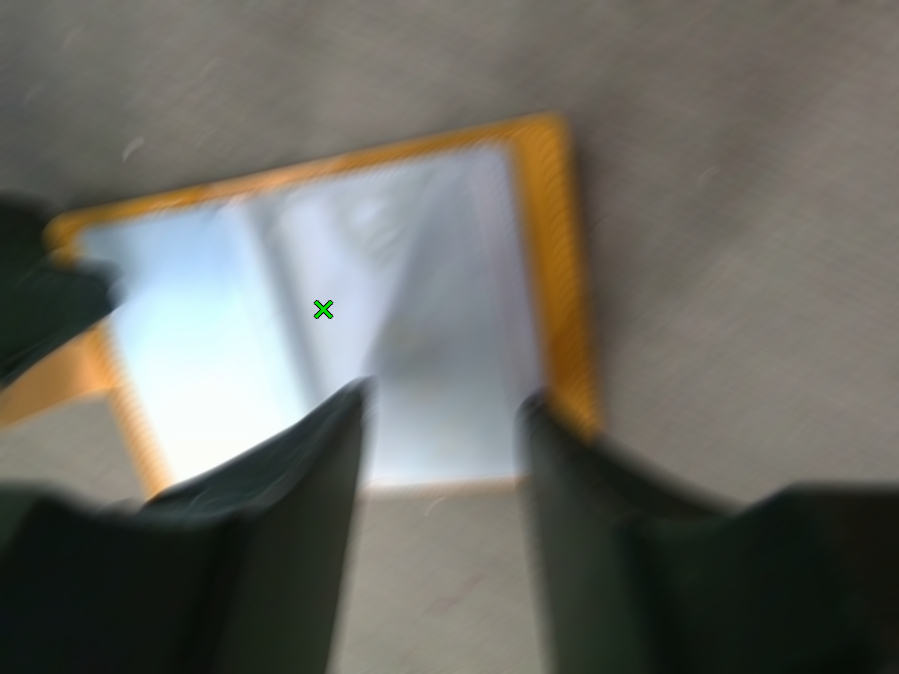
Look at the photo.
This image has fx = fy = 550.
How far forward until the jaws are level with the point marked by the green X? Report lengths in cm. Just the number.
2
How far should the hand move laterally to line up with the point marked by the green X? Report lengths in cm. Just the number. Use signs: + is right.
-3
